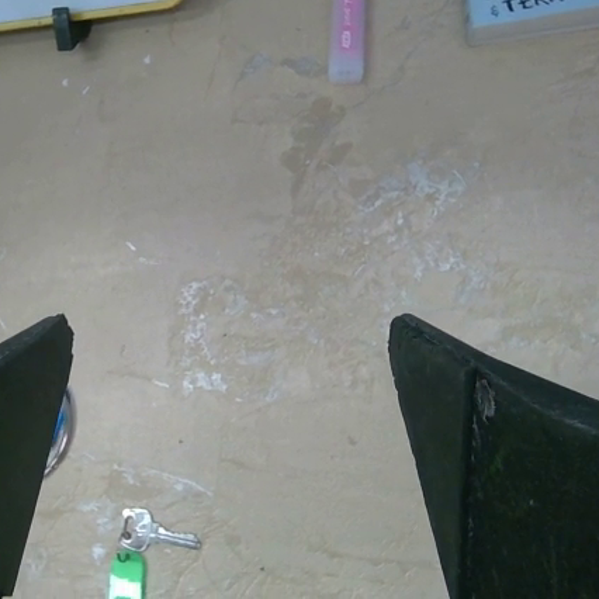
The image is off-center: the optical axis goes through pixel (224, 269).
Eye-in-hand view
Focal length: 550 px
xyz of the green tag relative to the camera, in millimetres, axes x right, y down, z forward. (-59, 184, 341)
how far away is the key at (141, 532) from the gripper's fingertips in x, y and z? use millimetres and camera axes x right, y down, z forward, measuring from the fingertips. (-51, 150, 196)
